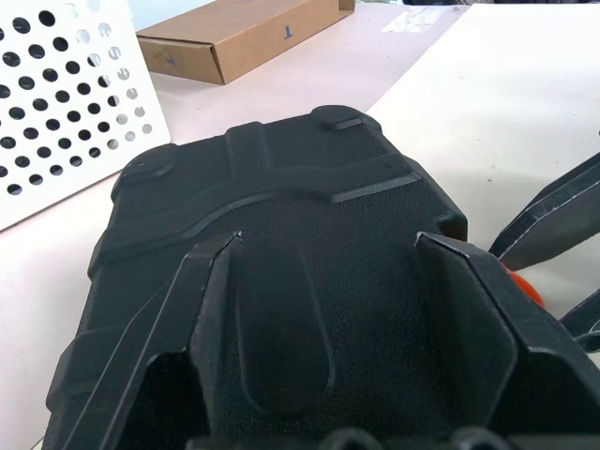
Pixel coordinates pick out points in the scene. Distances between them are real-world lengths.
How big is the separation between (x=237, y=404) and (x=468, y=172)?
197 mm

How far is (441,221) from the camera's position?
0.388ft

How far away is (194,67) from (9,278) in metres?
0.285

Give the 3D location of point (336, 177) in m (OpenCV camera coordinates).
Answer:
(0.014, -0.019, 0.140)

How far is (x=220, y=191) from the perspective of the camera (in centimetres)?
14.6

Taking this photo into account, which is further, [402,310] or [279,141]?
[279,141]

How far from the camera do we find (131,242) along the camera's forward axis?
0.435 ft

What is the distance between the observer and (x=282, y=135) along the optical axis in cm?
17.6

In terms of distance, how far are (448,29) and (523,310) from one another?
0.453 m

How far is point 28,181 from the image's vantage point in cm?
24.8

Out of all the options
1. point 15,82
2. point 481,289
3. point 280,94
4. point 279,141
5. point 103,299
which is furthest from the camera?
point 280,94

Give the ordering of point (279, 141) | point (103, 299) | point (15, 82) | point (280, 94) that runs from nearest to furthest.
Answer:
point (103, 299), point (279, 141), point (15, 82), point (280, 94)

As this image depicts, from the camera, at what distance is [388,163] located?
14.3cm

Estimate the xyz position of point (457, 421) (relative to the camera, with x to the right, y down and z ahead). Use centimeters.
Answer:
(3.3, 4.1, 7.6)

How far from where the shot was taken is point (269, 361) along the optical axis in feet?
0.294

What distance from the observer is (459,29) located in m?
0.419

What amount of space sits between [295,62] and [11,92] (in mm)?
274

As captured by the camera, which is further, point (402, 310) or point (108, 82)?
point (108, 82)

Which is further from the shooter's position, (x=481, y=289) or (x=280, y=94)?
(x=280, y=94)

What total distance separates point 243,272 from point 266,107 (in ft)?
0.831

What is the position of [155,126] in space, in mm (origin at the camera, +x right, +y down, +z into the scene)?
(-114, -80, 292)

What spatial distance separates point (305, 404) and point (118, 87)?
26.3cm

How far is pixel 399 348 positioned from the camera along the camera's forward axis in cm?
8.8
